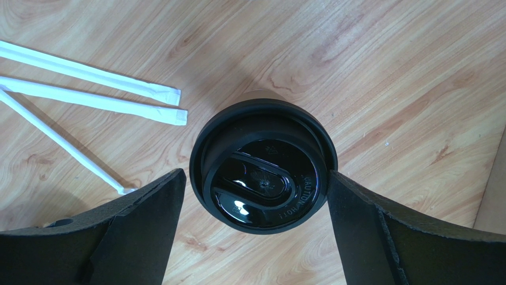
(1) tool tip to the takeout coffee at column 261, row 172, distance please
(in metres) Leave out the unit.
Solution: 0.010
